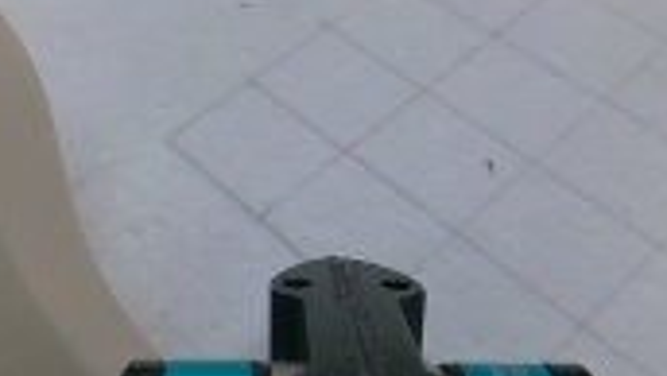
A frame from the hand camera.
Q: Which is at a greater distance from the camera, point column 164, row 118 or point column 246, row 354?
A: Point column 164, row 118 is the farther one.
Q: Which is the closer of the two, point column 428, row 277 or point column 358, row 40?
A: Point column 428, row 277 is nearer the lens.
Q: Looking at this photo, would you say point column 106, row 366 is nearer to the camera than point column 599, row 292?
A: yes
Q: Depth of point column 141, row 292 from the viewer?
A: Roughly 0.126 metres.
